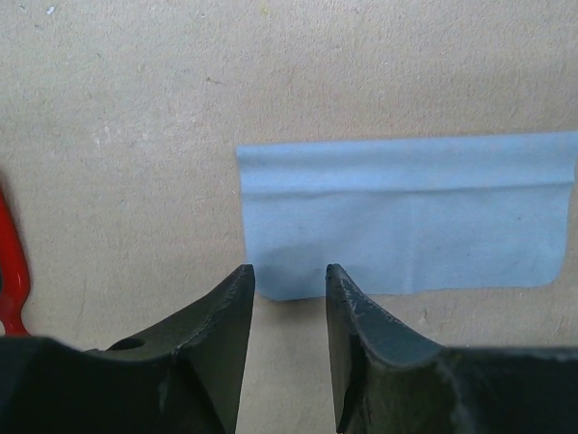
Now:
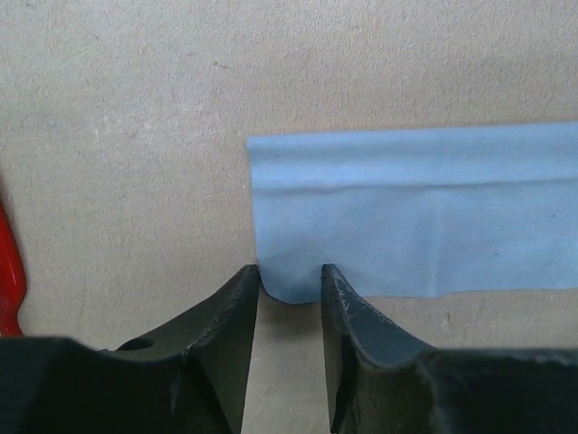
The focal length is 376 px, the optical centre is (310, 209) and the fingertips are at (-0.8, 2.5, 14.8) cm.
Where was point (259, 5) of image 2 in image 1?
[248, 26]
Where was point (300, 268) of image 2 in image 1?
[287, 267]
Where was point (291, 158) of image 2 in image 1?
[277, 166]
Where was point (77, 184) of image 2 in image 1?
[79, 190]
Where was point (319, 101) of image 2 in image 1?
[303, 114]
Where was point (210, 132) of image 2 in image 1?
[203, 142]
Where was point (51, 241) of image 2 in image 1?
[54, 243]
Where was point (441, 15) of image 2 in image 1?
[414, 36]
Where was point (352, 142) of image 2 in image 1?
[333, 151]
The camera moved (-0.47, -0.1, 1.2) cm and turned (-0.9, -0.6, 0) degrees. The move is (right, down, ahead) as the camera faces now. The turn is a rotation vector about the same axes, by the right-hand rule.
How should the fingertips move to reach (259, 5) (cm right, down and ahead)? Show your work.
In image 1: (248, 26)
Lens distortion: small
Without the rotation = (248, 26) rotated by (0.9, 0.6, 0) degrees = (252, 19)
Parallax in y = 19 - 5 = 14 px
Pixels from centre = 19 - 209 = -190 px
Depth = (focal length * move down - pixels from centre * move ahead) / parallax = (376 * (-0.1) - (-190) * 1.2) / 14 = (-37.6 - (-228)) / 14 = 190.4 / 14 = 13.6 cm
Right of the camera = (x - centre x) * depth / focal length = (259 - 310) * 13.6 / 376 = -1.8 cm
Down from the camera = (y - centre y) * depth / focal length = (5 - 209) * 13.6 / 376 = -7.4 cm
Offset = (right, down, depth) - fingertips = (-1.8, -7.4, 13.6) - (-0.8, 2.5, 14.8) = (-1.0, -9.9, -1.2) cm
Between the fingers? no
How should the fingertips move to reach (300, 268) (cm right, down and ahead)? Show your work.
In image 1: (287, 267)
Lens distortion: small
Without the rotation = (287, 267) rotated by (0.9, 0.6, 0) degrees = (291, 261)
Parallax in x = 291 - 300 = -9 px, too small to triangulate
Estimated depth: about 15.1 cm
Right of the camera = (x - centre x) * depth / focal length = (300 - 310) * 15.1 / 376 = -0.4 cm
Down from the camera = (y - centre y) * depth / focal length = (268 - 209) * 15.1 / 376 = 2.4 cm
Offset = (right, down, depth) - fingertips = (-0.4, 2.4, 15.1) - (-0.8, 2.5, 14.8) = (0.4, -0.1, 0.3) cm
Between the fingers? yes
